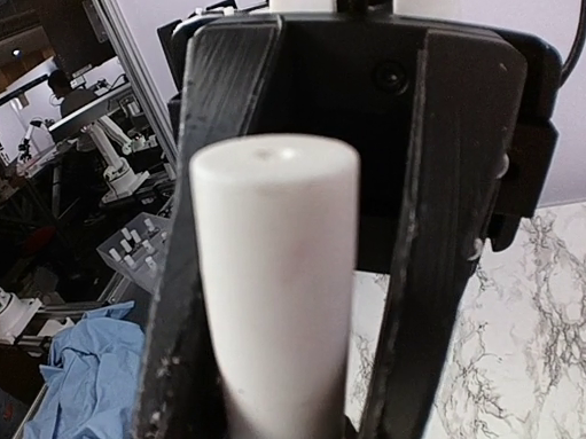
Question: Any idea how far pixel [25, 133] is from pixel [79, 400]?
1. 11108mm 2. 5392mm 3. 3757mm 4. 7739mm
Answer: 3

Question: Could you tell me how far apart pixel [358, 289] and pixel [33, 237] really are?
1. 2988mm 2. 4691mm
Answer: 1

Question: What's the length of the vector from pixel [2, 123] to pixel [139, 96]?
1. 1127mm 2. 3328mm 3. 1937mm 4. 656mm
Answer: 2

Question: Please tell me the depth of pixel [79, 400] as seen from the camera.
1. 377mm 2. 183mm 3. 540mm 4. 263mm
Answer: 3

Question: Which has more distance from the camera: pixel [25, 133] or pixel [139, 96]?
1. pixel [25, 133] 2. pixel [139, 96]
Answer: 1

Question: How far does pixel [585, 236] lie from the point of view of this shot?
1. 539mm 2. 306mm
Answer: 1

